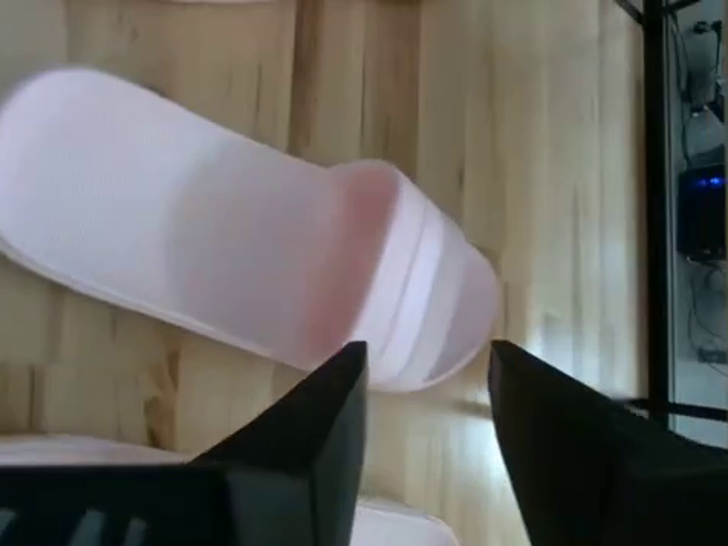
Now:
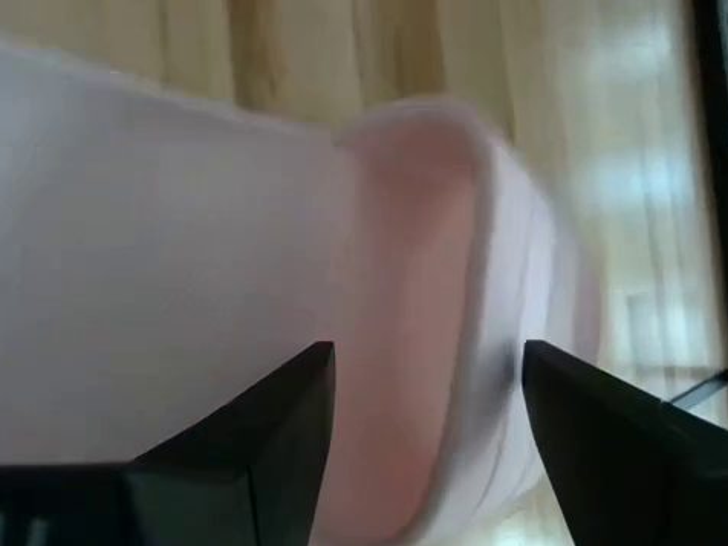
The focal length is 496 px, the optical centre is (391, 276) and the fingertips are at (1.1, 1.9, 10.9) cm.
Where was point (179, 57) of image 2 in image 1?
[262, 121]
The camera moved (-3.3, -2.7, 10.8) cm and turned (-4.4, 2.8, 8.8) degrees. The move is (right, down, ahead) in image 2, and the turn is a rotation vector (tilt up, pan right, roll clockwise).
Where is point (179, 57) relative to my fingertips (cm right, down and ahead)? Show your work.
Same point in image 1: (262, 121)
Lens distortion: small
With the camera's turn undone = (262, 121) rotated by (4.4, -2.8, -8.8) degrees = (206, 100)
Parallax in y = 100 − 57 = 43 px
Pixels from centre = 100 − 276 = -176 px
Depth = (focal length × move down − pixels from centre × move ahead) ÷ parallax = (496 × (-2.7) − (-176) × 10.8) ÷ 43 = (-1339.2 − (-1900.8)) ÷ 43 = 561.6 ÷ 43 = 13.1 cm
Right of the camera = (x − centre x) × depth ÷ focal length = (179 − 391) × 13.1 ÷ 496 = -5.6 cm
Down from the camera = (y − centre y) × depth ÷ focal length = (57 − 276) × 13.1 ÷ 496 = -5.8 cm
From the fingertips = (right, down, depth) − fingertips = (-5.6, -5.8, 13.1) − (1.1, 1.9, 10.9) = (-6.7, -7.7, 2.2) cm
Between the fingers? no
